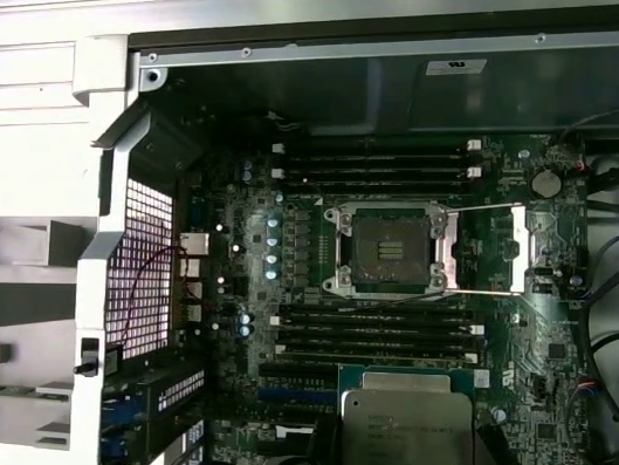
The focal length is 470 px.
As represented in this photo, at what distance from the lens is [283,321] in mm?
346

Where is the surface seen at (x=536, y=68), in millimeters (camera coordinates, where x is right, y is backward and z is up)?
(118, -249, 85)

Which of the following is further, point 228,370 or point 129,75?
point 228,370

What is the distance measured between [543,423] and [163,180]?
12.35 inches

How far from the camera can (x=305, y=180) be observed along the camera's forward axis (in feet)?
1.178

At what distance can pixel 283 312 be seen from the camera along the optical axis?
1.133 feet

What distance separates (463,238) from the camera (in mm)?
344

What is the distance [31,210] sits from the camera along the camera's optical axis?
405mm

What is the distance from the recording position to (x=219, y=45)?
9.05 inches

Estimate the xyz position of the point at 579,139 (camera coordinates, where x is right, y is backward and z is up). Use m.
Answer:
(0.193, -0.341, 0.066)

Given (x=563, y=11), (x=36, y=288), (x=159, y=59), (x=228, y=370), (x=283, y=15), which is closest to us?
(x=563, y=11)

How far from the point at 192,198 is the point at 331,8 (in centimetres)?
19.4

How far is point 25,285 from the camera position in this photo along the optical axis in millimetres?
305

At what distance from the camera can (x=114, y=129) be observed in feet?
0.785

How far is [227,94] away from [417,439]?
0.220 metres

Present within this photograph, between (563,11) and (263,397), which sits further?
(263,397)

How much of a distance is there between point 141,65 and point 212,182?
0.145m

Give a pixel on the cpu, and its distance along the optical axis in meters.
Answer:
(406, 443), 0.140 meters
